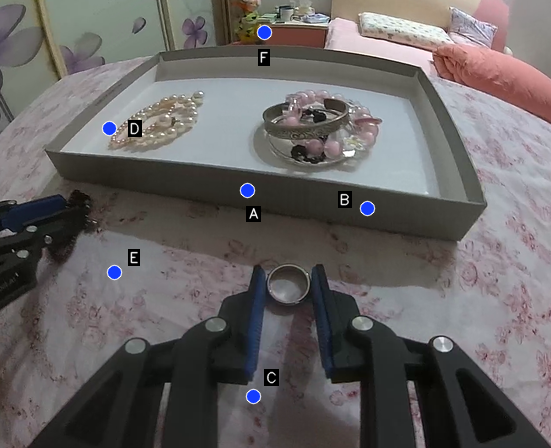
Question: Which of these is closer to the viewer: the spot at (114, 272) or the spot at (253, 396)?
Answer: The spot at (253, 396)

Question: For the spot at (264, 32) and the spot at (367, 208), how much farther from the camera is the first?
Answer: 1453 mm

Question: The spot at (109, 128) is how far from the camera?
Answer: 230 mm

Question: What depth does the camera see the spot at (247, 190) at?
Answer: 141 mm

